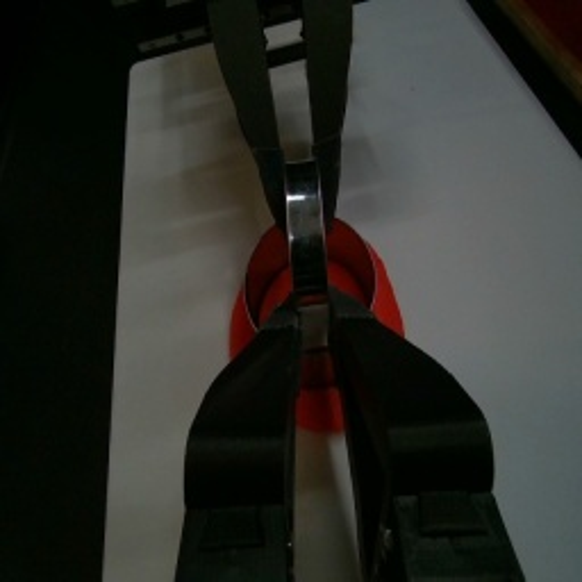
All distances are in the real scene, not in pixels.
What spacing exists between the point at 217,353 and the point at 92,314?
7.1 cm

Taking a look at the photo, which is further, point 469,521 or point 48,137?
point 48,137

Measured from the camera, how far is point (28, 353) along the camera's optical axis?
178 millimetres

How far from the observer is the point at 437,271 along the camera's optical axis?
0.177 metres

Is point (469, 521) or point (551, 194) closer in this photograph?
point (469, 521)

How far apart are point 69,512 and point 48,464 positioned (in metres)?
0.020

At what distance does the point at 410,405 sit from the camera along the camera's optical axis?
0.079m

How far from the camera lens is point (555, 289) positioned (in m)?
0.167

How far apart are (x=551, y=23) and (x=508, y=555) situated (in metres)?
0.276

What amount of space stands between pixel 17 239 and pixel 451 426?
0.788ft

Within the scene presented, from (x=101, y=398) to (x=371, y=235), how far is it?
0.146m

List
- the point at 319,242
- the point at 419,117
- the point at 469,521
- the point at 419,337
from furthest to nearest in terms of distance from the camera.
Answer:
the point at 419,117 > the point at 419,337 > the point at 319,242 > the point at 469,521

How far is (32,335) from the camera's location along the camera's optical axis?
0.595ft

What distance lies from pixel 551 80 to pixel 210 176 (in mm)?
219

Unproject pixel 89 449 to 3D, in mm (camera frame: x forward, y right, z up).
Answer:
(156, -88, -52)

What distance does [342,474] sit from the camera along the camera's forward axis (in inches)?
5.67

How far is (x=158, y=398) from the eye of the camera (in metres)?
0.162

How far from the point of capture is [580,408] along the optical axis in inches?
5.75

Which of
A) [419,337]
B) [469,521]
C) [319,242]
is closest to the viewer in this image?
[469,521]

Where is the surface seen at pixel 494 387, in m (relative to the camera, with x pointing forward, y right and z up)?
(0.152, 0.089, -0.031)

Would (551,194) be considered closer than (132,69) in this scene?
Yes

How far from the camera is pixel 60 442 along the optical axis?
158 mm

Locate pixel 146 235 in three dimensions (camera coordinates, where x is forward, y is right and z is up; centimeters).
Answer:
(20.0, -8.0, 2.4)
